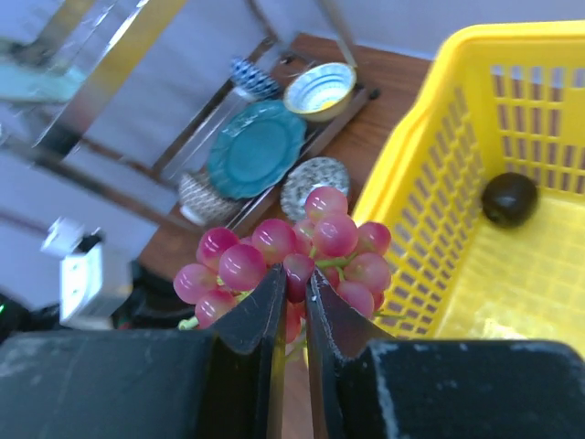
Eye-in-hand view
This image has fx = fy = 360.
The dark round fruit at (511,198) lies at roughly 406 mm from the camera.
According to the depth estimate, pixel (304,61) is 724 mm from the camera.
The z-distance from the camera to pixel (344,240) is 140 mm.
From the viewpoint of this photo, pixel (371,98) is 630 mm away.
